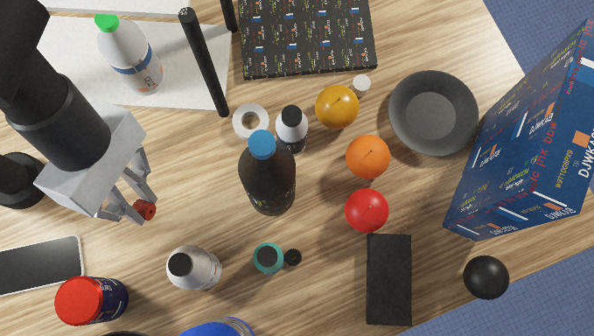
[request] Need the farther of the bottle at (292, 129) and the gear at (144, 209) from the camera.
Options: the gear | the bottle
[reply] the bottle
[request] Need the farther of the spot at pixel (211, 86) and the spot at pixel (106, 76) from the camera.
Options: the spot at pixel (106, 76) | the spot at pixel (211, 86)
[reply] the spot at pixel (106, 76)
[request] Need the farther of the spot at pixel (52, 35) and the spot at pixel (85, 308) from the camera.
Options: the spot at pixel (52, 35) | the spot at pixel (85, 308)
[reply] the spot at pixel (52, 35)
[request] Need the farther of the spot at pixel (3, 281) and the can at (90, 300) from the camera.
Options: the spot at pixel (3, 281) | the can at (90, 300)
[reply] the spot at pixel (3, 281)
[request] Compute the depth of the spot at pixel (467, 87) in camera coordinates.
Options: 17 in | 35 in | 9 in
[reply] 35 in
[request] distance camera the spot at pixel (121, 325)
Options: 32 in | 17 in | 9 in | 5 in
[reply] 32 in
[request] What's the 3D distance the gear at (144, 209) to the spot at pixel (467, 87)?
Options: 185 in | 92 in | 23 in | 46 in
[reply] 23 in
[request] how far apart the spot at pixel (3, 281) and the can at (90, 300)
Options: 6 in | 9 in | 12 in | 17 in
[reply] 9 in
